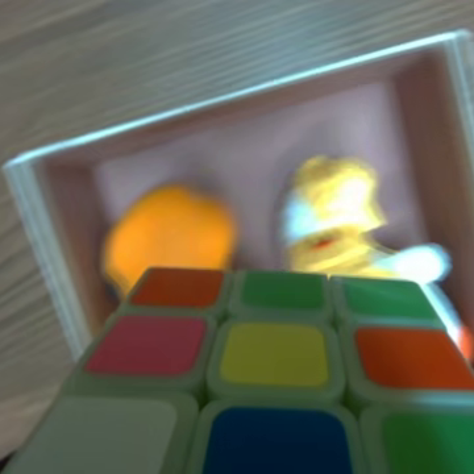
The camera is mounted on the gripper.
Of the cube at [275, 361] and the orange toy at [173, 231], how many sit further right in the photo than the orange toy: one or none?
One.

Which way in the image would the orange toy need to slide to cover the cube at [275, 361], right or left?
Right.

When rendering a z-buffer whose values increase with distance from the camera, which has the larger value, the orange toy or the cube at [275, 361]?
The orange toy.

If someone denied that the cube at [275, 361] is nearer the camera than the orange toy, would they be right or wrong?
Wrong.

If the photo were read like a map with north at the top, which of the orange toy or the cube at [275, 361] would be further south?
The cube.

